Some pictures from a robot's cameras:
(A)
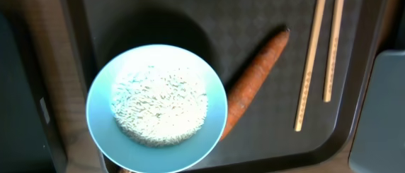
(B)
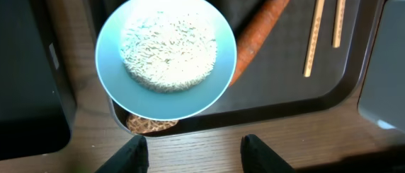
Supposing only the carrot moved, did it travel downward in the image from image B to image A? yes
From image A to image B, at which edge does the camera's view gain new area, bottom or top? bottom
